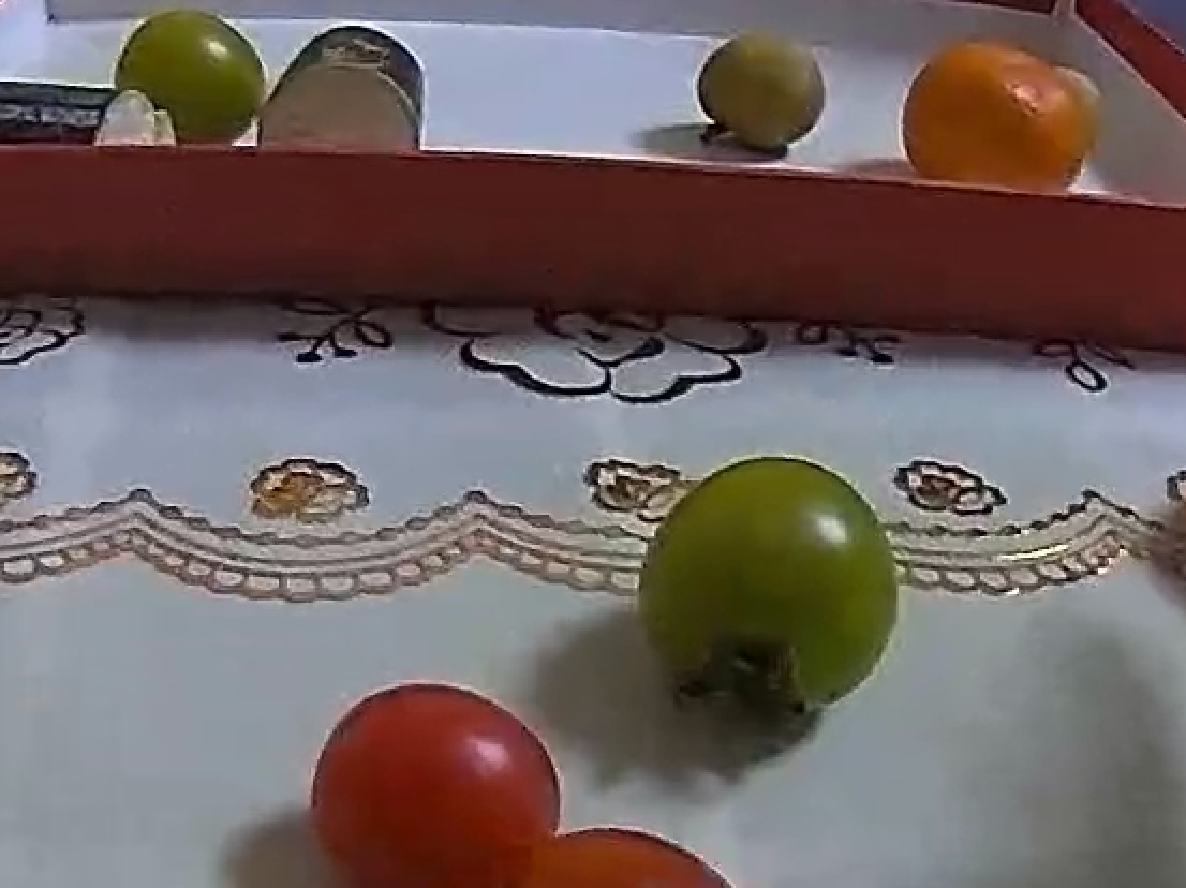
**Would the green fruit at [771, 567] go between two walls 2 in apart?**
Yes.

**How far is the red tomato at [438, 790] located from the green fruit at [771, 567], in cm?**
~5.5 cm

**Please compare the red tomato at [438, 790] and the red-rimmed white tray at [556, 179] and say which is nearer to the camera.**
Looks like the red tomato.

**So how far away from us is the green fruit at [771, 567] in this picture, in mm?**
It's 206 mm away.

